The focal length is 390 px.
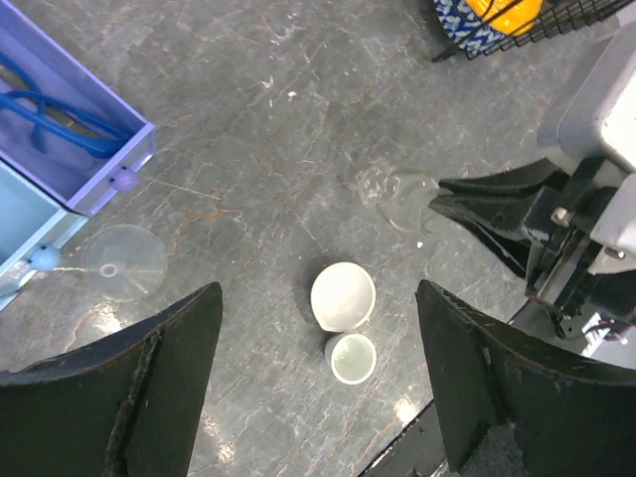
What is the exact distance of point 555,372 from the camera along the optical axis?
0.064 m

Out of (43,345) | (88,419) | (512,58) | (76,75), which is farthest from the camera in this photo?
(512,58)

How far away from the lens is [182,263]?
333mm

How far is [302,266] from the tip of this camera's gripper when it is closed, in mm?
224

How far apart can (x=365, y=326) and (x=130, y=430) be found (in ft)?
1.092

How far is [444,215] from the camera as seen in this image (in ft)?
0.850

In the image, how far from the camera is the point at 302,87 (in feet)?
1.227

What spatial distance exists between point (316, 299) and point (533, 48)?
42.3 cm

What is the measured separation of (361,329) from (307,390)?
0.079 metres

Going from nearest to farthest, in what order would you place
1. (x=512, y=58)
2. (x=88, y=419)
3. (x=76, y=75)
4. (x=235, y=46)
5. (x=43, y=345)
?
1. (x=88, y=419)
2. (x=76, y=75)
3. (x=43, y=345)
4. (x=235, y=46)
5. (x=512, y=58)

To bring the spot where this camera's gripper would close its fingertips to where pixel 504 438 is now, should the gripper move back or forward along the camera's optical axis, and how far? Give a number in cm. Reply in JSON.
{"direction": "back", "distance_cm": 7.3}

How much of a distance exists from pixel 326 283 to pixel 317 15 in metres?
0.262

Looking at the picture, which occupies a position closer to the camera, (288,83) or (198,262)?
(198,262)

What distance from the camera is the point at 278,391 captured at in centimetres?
36.3

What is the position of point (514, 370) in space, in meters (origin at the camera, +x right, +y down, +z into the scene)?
(0.036, 0.024, 0.072)

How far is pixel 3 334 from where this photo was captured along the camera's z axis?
0.941 feet

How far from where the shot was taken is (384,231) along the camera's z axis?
40.5cm

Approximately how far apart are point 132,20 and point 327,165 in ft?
0.675

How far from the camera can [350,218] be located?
392 mm

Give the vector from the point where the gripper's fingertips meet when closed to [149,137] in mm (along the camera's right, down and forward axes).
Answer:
(-123, -92, 129)

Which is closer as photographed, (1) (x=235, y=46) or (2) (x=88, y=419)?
(2) (x=88, y=419)

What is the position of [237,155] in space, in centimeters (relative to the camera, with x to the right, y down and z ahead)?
(-7.8, -7.6, 35.1)

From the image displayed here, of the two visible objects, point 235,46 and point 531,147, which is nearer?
point 235,46

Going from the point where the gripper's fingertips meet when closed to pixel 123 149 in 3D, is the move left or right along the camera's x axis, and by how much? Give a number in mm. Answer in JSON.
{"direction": "left", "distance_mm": 127}

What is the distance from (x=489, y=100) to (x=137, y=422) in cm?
49.0

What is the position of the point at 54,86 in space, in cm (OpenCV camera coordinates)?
(-20.8, -11.8, 29.7)

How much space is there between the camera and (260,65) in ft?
1.179
